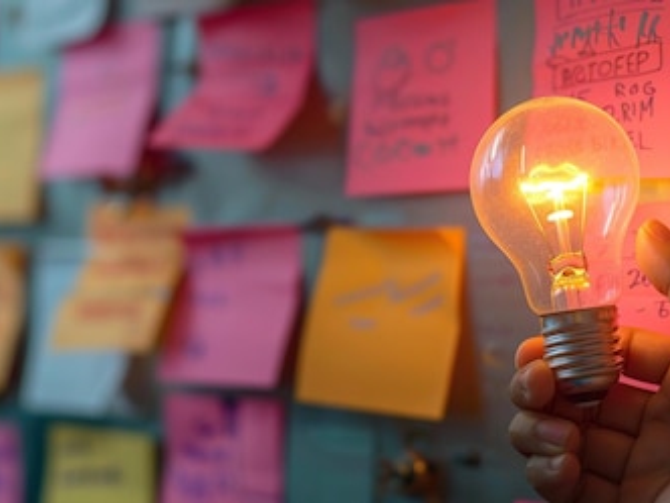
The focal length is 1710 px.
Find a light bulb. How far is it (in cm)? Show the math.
Location: (564, 227)
Endpoints: (539, 97), (592, 405)
Apparent span = √((592 − 539)² + (405 − 97)²) = 313 px
Physical span ≈ 10.3 cm
Depth = focal length × physical span ÷ apparent span = 1710 × 10.3 ÷ 313 = 56.3 cm
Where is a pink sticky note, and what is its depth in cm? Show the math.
Location: (235, 308)
Endpoints: (202, 382), (267, 229)
Apparent span = √((267 − 202)² + (382 − 229)²) = 166 px
Physical span ≈ 7.4 cm
Depth = focal length × physical span ÷ apparent span = 1710 × 7.4 ÷ 166 = 76.2 cm
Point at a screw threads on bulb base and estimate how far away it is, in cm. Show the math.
Location: (584, 352)
Endpoints: (576, 310), (592, 405)
Apparent span = √((592 − 576)² + (405 − 310)²) = 96 px
Physical span ≈ 3.1 cm
Depth = focal length × physical span ÷ apparent span = 1710 × 3.1 ÷ 96 = 55.2 cm
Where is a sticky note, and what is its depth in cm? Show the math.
Location: (384, 322)
Endpoints: (356, 409), (416, 229)
Apparent span = √((416 − 356)² + (409 − 229)²) = 190 px
Physical span ≈ 7.6 cm
Depth = focal length × physical span ÷ apparent span = 1710 × 7.6 ÷ 190 = 68.4 cm
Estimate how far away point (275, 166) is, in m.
0.75
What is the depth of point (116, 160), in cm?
80.1
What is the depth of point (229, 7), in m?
0.77
